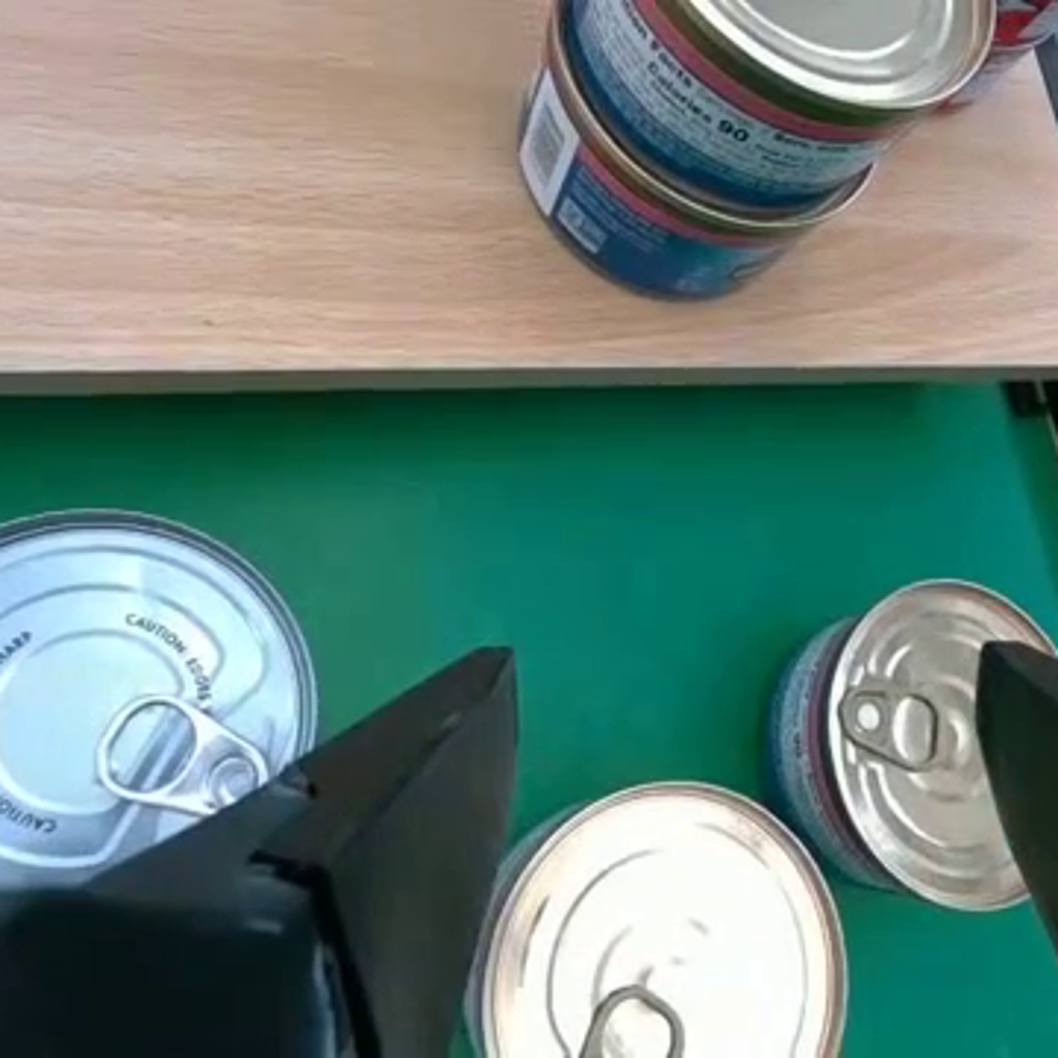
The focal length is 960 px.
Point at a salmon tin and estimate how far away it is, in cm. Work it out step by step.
Pixel: (762, 92)
Opposite edges: (595, 104), (936, 104)
Size in the image = 936 - 595 = 341 px
Physical size ≈ 7.1 cm
Depth = focal length * physical size / size in the image = 960 * 7.1 / 341 = 20.0 cm
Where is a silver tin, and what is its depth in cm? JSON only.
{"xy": [89, 621], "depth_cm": 19.6}
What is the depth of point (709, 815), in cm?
22.4
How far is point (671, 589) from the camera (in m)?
0.283
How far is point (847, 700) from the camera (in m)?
0.249
